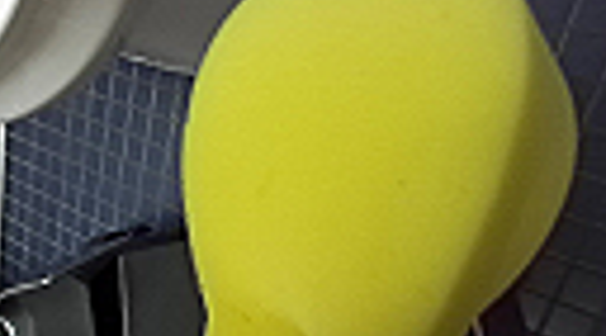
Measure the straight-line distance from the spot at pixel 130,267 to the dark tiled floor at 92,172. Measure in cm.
41.3 cm
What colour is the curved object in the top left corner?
It is off-white.
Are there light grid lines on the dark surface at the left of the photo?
Yes, there are.
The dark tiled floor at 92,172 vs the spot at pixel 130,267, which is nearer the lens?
the spot at pixel 130,267
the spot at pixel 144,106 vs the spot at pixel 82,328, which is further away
the spot at pixel 144,106
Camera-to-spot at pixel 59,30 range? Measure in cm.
24.3 cm
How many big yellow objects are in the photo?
There is one big yellow object.
